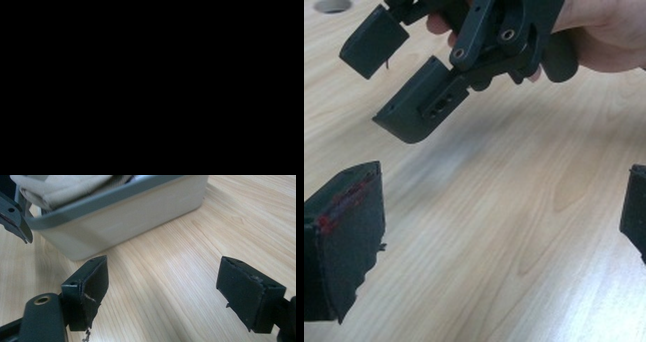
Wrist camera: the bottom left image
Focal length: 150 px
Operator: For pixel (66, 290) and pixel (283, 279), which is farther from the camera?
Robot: Pixel (283, 279)
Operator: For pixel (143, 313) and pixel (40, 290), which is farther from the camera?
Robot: Pixel (40, 290)
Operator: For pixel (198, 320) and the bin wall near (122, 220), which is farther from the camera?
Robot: The bin wall near (122, 220)
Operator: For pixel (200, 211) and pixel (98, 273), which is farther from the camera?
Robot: Pixel (200, 211)
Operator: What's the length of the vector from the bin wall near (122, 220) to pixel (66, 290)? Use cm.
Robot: 16.1cm
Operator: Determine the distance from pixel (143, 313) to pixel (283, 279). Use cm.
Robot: 16.5cm
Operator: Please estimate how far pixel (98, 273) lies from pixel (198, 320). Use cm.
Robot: 13.3cm
